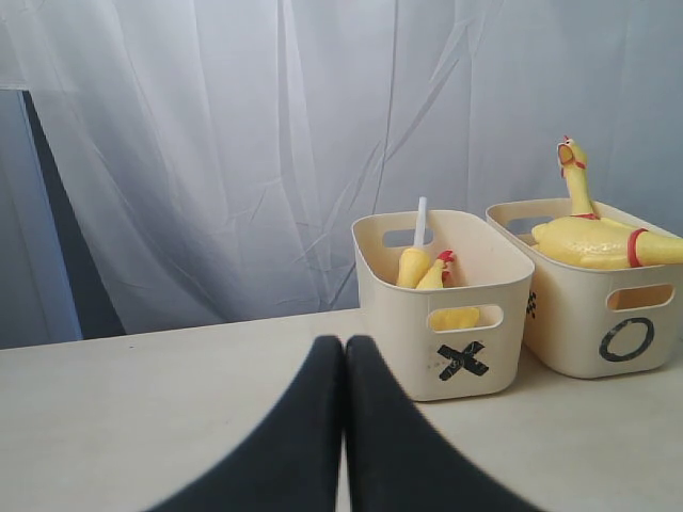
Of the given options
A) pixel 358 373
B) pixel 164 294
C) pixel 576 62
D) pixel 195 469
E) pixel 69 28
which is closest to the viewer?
pixel 358 373

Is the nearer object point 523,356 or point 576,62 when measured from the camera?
point 523,356

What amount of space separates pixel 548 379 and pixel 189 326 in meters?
0.703

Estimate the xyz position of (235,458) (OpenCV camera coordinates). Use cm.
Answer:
(-1.4, 3.0, 7.0)

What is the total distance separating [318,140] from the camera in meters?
0.834

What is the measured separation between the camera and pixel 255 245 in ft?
2.981

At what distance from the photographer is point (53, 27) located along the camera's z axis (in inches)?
31.14

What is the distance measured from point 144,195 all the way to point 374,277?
0.520 meters

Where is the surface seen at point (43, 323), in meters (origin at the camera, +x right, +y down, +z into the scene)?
(-0.587, 0.181, 1.048)

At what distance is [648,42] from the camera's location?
86.0 centimetres

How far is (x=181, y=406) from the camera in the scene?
0.593 meters

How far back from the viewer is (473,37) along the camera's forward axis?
811 millimetres

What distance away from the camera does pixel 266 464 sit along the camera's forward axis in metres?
0.068

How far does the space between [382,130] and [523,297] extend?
0.396 meters

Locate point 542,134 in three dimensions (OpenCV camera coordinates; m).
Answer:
(0.340, -0.164, 0.891)

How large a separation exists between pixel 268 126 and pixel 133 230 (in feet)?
1.094

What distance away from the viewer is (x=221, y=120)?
2.675ft

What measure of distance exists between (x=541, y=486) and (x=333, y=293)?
0.528 metres

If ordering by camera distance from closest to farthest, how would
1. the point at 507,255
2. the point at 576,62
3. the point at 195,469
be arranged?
the point at 195,469 → the point at 507,255 → the point at 576,62

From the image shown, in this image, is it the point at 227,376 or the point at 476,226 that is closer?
the point at 227,376

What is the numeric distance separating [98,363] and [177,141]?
352 millimetres

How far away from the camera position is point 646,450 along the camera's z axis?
1.654ft

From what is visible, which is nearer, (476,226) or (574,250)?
(574,250)
